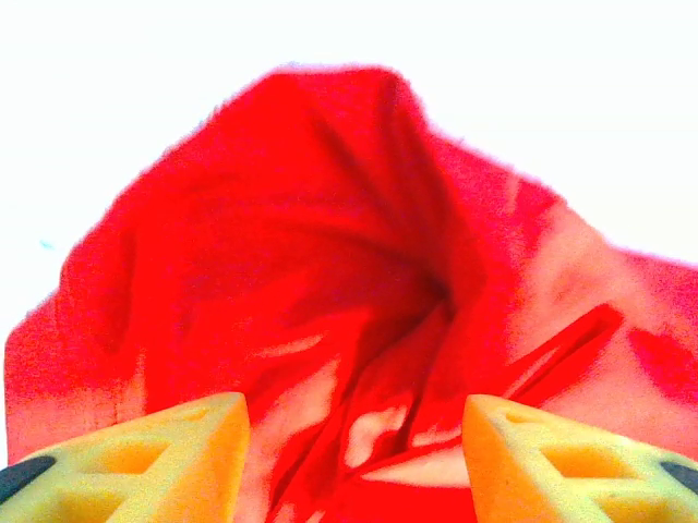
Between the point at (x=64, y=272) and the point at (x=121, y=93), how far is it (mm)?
The straight-line distance between the point at (x=121, y=93) and the point at (x=64, y=272) is 50 mm.
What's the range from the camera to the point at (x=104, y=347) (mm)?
In camera coordinates, the point at (x=104, y=347) has a depth of 109 mm.
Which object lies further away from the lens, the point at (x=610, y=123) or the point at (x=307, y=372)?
Ranking the point at (x=610, y=123) and the point at (x=307, y=372) by depth, the farther comes out as the point at (x=610, y=123).
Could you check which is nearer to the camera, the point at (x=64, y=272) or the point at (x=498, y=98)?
Of the point at (x=64, y=272) and the point at (x=498, y=98), the shallower in depth is the point at (x=64, y=272).
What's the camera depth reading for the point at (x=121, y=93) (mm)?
The point at (x=121, y=93) appears at a camera distance of 112 mm.
